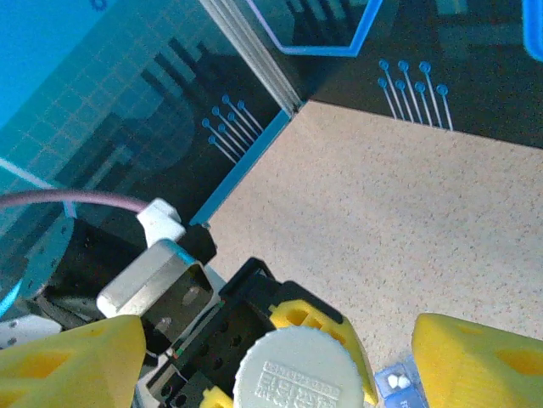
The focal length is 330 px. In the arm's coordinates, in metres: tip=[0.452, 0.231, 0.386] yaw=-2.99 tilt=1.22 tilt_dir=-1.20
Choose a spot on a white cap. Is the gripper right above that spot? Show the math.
White cap: pixel (297, 370)
Going straight down, the gripper lands at: (313, 351)
Offset right in the image: about -0.005 m
Offset up in the image: about -0.005 m
Image right, in the arm's axes = (cos(yaw), sin(yaw)) = (cos(-2.99), sin(-2.99)) = (-0.989, -0.151)
Image up, in the arm's axes = (-sin(yaw), cos(yaw)) = (0.151, -0.989)
Move = offset right * image right + offset up * image up = -0.005 * (-0.989, -0.151) + (-0.005) * (0.151, -0.989) = (0.004, 0.006) m
New position = tip + move = (0.452, 0.231) + (0.004, 0.006) = (0.456, 0.237) m
Distance to move = sqrt(0.004^2 + 0.006^2) = 0.007 m
Lined up (within 0.02 m)? 0.007 < 0.02, so yes
